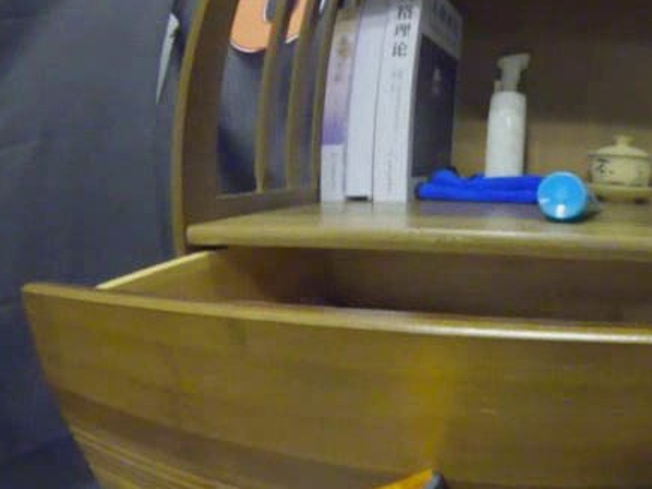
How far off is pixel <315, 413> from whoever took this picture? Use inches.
6.0 inches

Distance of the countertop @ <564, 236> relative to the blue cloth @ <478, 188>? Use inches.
9.0 inches

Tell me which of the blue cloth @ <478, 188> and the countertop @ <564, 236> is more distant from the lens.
The blue cloth

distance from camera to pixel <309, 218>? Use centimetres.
36.2 centimetres

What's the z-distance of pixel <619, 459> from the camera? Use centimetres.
10.7 centimetres

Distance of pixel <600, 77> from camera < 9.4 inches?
No

